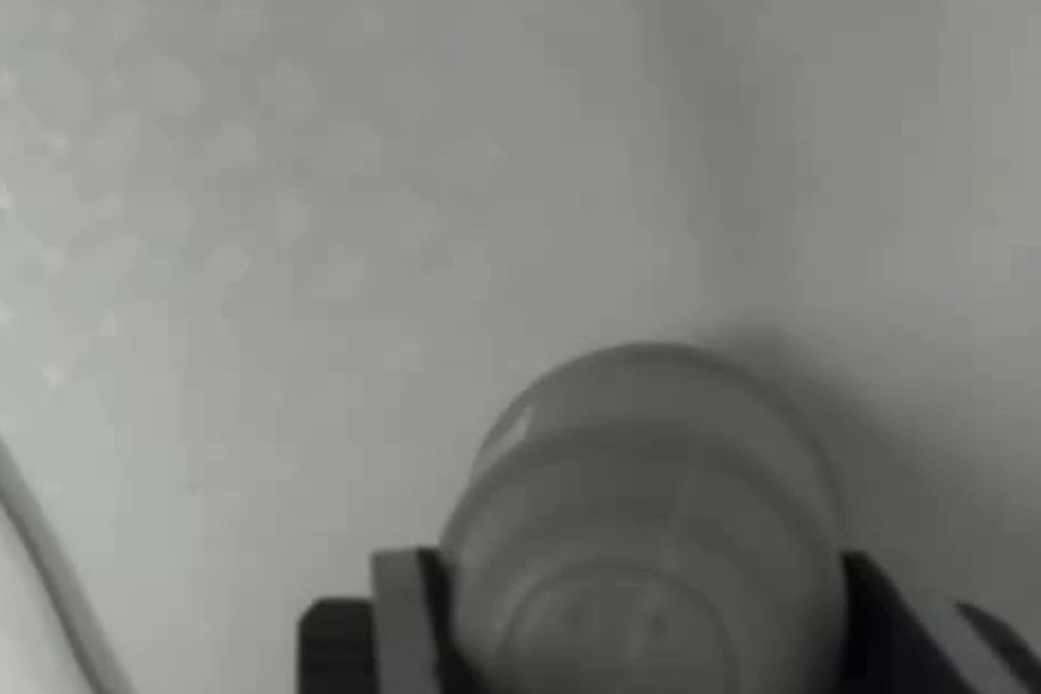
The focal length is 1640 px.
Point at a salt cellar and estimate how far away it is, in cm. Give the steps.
Location: (643, 614)
Edge pixels: (450, 612), (845, 557)
Apparent span = √((845 − 450)² + (612 − 557)²) = 399 px
Actual span ≈ 4.0 cm
Distance from the camera = focal length × actual span / apparent span = 1640 × 4.0 / 399 = 16.4 cm
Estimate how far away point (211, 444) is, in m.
0.24
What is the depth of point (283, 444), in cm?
23.4
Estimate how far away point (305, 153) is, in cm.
22.6
